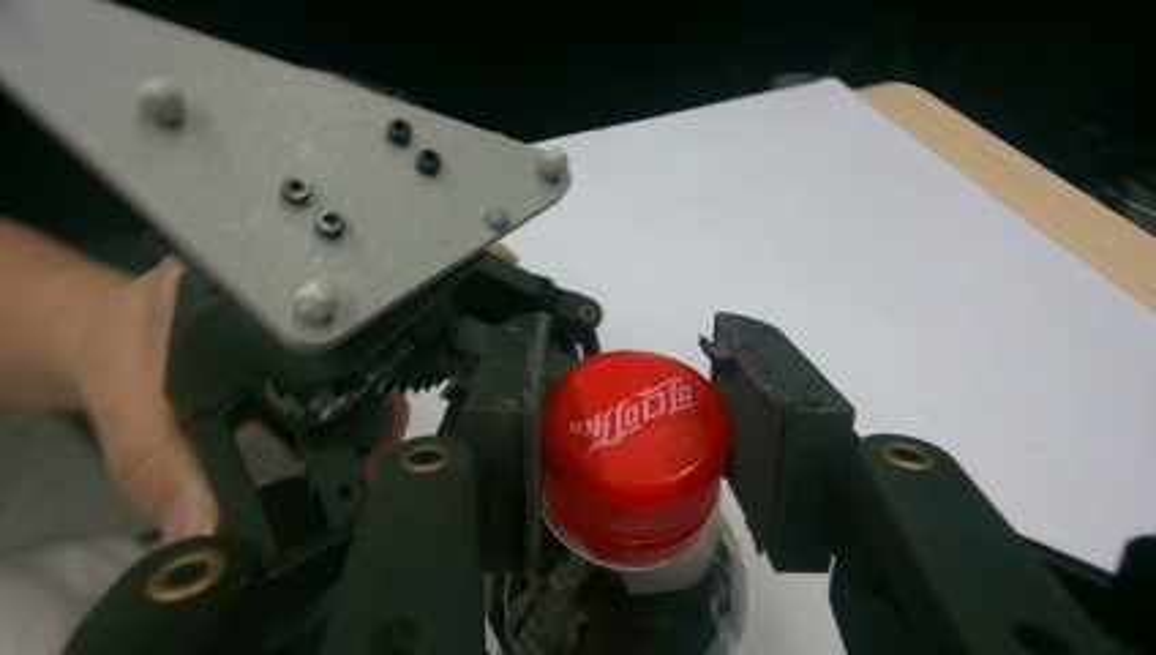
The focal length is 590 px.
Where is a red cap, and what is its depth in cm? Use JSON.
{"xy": [636, 427], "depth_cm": 8.7}
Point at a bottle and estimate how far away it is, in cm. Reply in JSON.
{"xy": [636, 585], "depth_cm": 11.0}
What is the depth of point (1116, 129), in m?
1.34
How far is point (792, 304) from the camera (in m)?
0.38
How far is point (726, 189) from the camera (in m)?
0.46
